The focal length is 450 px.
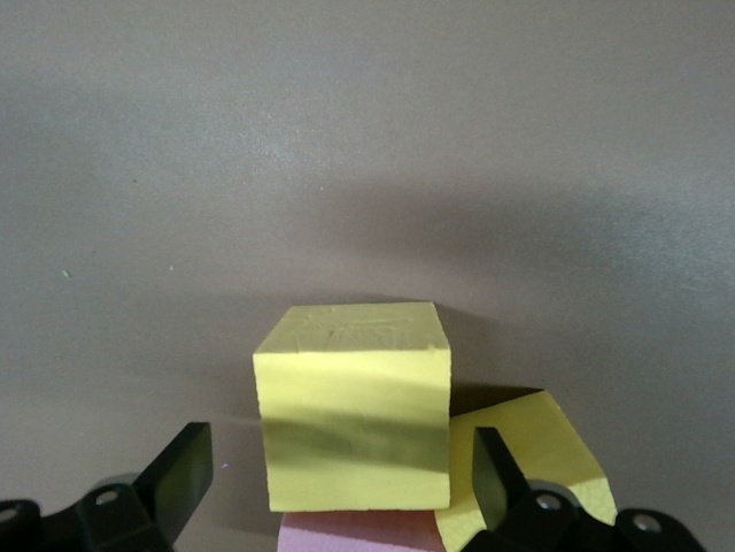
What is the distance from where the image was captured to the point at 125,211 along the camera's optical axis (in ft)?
0.649

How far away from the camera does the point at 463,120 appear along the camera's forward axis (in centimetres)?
18.2

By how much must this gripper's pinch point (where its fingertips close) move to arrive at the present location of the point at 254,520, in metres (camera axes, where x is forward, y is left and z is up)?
(0.065, 0.050, -0.062)

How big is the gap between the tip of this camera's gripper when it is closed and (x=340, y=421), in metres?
0.022

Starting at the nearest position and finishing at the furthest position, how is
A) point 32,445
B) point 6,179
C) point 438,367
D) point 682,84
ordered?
point 438,367 < point 682,84 < point 6,179 < point 32,445

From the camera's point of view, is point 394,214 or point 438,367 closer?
point 438,367

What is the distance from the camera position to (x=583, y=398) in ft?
0.673

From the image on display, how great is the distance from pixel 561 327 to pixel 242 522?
18.7cm

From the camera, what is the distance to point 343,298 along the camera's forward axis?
0.660ft

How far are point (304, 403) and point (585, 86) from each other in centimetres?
16.3

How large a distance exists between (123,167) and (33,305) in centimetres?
8.2

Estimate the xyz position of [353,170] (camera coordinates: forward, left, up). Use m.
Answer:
(0.189, 0.008, 0.047)

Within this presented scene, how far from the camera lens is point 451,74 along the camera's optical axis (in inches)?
7.04

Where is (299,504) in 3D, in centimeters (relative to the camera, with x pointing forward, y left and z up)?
(15.6, 2.5, -7.9)

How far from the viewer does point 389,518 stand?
0.166 meters

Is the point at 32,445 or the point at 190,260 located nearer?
the point at 190,260

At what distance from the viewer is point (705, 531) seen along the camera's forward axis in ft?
0.708

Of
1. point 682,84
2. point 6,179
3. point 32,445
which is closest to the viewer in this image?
point 682,84

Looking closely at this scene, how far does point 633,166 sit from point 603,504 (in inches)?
5.13

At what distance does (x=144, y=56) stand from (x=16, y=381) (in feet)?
0.551

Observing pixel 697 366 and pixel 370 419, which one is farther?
pixel 697 366

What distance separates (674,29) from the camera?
17.1 cm

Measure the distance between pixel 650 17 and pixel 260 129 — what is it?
0.526 ft

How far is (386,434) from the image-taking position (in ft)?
0.489

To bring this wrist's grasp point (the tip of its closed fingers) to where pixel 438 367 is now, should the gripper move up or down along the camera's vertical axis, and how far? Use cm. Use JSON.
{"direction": "up", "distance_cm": 3.4}

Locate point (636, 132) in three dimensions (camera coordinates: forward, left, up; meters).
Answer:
(0.180, -0.108, 0.060)

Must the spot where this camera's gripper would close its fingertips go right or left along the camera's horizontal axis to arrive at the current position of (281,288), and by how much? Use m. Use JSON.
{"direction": "left", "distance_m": 0.030}
